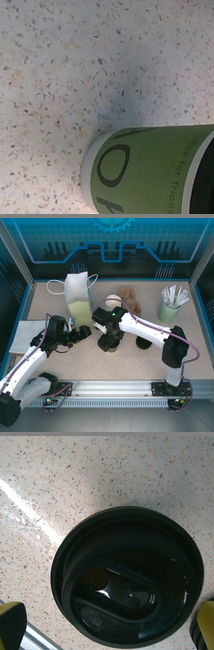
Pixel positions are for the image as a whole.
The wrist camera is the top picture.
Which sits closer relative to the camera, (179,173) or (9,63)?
(179,173)

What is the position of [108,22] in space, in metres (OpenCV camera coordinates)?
(0.001, -0.056, 0.283)

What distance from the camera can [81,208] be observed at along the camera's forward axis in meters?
0.272

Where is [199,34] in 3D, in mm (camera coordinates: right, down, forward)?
(78, -61, 348)

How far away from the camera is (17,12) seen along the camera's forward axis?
0.240 m

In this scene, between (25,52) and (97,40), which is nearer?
(25,52)

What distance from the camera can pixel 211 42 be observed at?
0.358m

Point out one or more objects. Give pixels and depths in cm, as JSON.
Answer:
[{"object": "takeout coffee", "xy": [143, 189], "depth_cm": 21.8}]

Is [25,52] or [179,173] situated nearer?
[179,173]

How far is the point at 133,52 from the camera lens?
29.9 cm

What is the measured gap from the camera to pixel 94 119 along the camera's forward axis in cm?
27.7

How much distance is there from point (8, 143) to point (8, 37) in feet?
0.192

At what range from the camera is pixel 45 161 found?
9.96 inches

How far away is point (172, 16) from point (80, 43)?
9.3 cm

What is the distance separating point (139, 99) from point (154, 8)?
7.0 cm

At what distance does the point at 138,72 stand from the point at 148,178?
0.106 metres

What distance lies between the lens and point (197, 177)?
0.623 feet

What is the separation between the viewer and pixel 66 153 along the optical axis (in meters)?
0.263
